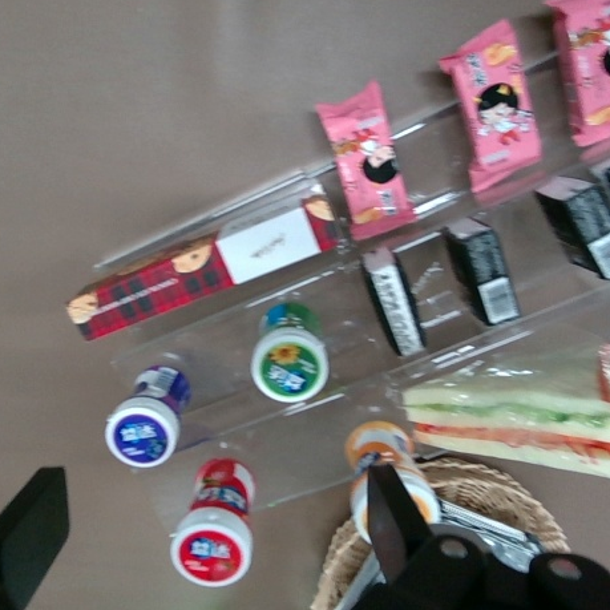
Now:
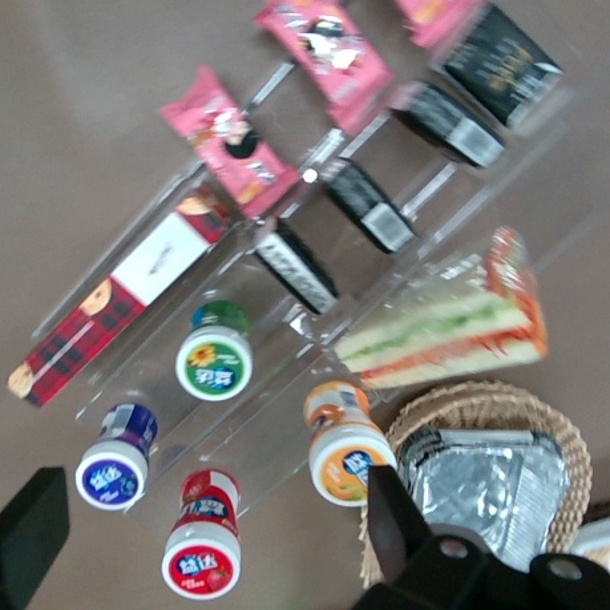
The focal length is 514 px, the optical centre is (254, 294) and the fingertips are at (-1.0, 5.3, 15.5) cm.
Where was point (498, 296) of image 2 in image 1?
out of view
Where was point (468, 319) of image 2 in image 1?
[570, 418]
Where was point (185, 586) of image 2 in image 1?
[188, 566]
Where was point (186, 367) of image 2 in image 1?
[264, 359]
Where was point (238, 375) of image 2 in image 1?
[309, 384]
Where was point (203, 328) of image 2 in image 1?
[293, 328]
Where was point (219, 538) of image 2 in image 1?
[239, 532]
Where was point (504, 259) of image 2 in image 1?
out of view
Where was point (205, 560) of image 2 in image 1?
[219, 548]
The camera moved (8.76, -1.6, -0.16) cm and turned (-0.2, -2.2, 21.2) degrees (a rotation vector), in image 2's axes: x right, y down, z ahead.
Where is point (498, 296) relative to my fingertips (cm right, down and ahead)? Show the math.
In image 1: out of view, so can't triangulate
Depth by eye ≈ 27.5 cm
Right of the camera = (x − centre x) × depth / focal length = (498 − 254) × 27.5 / 514 = 13.1 cm
Down from the camera = (y − centre y) × depth / focal length = (296 − 294) × 27.5 / 514 = 0.1 cm
From the fingertips = (right, down, depth) − fingertips = (13.1, 0.1, 27.5) − (-1.0, 5.3, 15.5) = (14.1, -5.2, 12.0) cm
Would closing now pinch that exact spot? no
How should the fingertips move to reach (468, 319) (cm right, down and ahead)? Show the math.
In image 1: (570, 418)
Lens distortion: small
With the camera's turn undone = (570, 418) rotated by (0.2, 2.2, -21.2) degrees = (621, 290)
Disparity in x = 621 − 468 = 153 px
Pixels from centre = 621 − 254 = 367 px
Depth = (focal length × move right − pixels from centre × move ahead) / disparity = (514 × 8.76 − 367 × (-0.16)) / 153 = (4502.64 − (-58.72)) / 153 = 4561.36 / 153 = 29.8 cm
Right of the camera = (x − centre x) × depth / focal length = (468 − 254) × 29.8 / 514 = 12.4 cm
Down from the camera = (y − centre y) × depth / focal length = (319 − 294) × 29.8 / 514 = 1.4 cm
From the fingertips = (right, down, depth) − fingertips = (12.4, 1.4, 29.8) − (-1.0, 5.3, 15.5) = (13.4, -3.9, 14.3) cm
Would closing now pinch that exact spot? no
